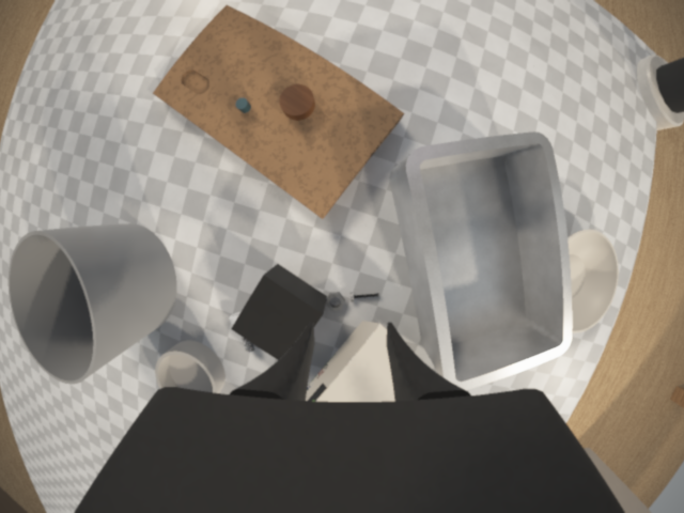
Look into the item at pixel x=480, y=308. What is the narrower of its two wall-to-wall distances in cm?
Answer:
9 cm
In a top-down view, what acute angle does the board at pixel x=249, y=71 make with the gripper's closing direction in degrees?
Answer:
37°
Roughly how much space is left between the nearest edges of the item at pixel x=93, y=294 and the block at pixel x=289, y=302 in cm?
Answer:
7 cm
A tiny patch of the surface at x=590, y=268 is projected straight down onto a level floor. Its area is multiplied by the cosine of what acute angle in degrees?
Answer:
34°
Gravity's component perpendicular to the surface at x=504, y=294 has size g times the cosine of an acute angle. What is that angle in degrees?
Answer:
0°
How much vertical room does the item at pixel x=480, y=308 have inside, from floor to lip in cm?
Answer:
6 cm
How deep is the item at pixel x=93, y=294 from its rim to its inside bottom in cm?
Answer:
10 cm
